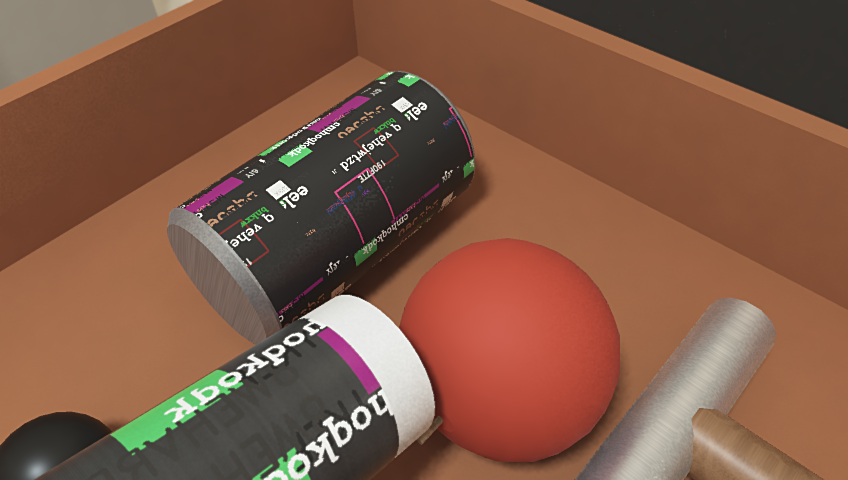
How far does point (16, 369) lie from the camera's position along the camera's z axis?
0.872ft

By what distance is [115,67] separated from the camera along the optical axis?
0.293 metres

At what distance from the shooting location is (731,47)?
0.514 meters

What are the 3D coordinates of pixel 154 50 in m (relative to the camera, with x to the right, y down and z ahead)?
(-0.125, -0.088, 0.303)

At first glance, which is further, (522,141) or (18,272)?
(522,141)

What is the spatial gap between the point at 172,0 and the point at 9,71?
538 mm

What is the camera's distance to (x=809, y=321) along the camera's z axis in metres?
0.276

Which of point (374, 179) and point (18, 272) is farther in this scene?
point (18, 272)

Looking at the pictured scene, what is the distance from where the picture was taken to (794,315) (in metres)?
0.278

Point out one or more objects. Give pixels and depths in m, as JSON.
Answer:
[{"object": "can", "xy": [323, 204], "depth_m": 0.242}]

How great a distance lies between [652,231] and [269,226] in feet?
0.595

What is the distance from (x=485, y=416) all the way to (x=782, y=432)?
0.416 ft

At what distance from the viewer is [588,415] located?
199mm

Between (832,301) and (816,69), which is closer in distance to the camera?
(832,301)

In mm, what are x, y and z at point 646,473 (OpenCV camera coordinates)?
(71, 74, 207)

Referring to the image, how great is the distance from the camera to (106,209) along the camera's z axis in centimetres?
32.6

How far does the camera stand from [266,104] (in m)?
0.374

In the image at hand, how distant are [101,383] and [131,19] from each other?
1410 mm
